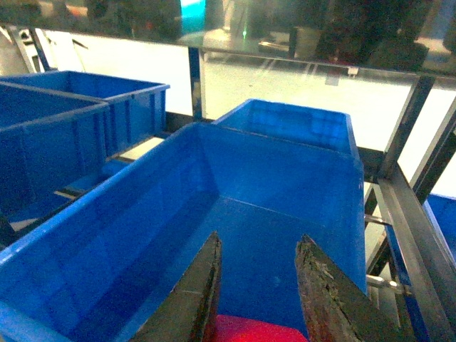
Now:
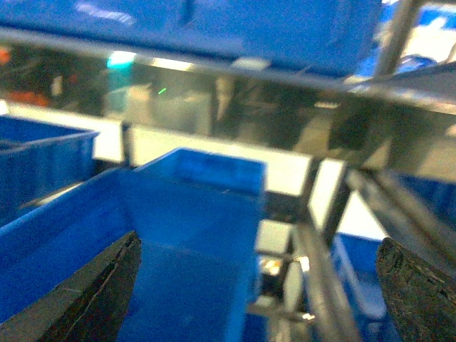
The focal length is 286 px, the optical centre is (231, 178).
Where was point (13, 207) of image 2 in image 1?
[100, 161]
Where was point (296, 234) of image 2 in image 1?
[379, 193]
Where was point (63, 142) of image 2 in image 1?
[137, 96]
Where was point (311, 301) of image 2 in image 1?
[405, 269]
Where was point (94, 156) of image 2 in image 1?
[165, 108]
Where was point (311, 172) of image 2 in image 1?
[404, 124]
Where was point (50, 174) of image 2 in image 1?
[128, 129]
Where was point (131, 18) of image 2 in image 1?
out of view
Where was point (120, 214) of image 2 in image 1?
[200, 169]
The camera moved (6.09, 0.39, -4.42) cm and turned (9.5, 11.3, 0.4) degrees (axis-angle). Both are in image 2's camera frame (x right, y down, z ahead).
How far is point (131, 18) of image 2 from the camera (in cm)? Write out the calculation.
Match in image 1: out of view, so can't triangulate
Depth ≈ 20.1 cm
